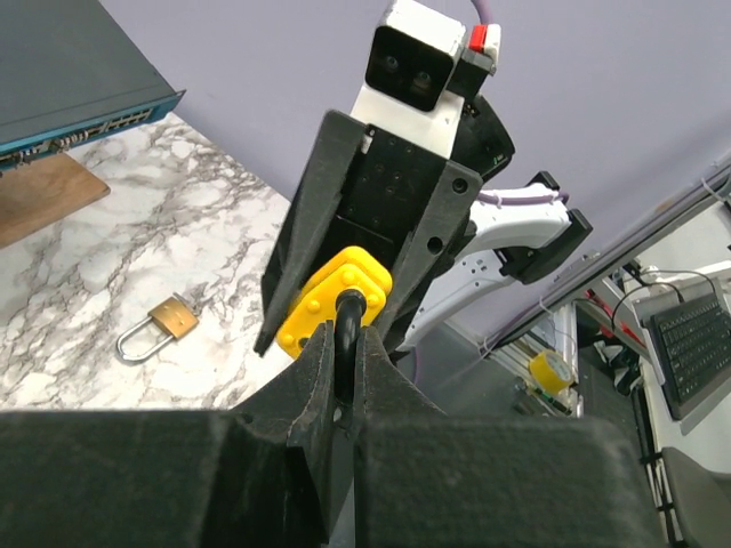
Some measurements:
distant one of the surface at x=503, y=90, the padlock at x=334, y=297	surface at x=503, y=90
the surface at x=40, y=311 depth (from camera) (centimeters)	57.3
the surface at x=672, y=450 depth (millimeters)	1868
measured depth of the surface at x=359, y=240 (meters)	0.247
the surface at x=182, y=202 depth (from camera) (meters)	0.800
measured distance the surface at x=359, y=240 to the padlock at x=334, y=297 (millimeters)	80
